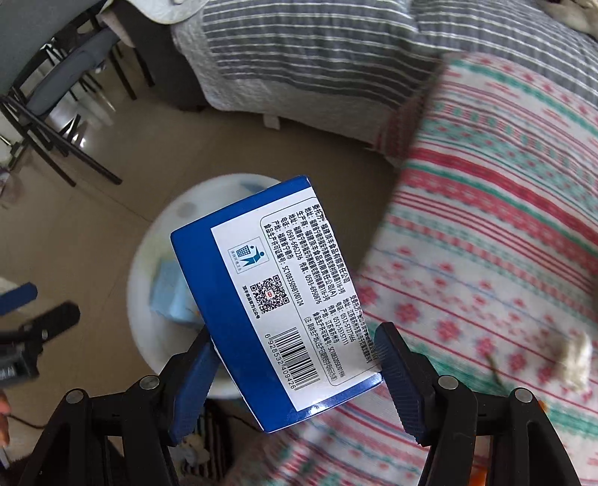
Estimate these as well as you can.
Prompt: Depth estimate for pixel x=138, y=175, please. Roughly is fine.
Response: Somewhere near 72 centimetres.

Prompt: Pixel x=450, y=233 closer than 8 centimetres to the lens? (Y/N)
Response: N.

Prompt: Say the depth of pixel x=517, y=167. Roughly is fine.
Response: 16 centimetres.

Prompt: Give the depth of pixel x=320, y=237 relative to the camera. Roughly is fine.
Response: Roughly 9 centimetres from the viewpoint.

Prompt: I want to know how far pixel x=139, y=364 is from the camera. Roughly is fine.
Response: Depth: 48 centimetres.

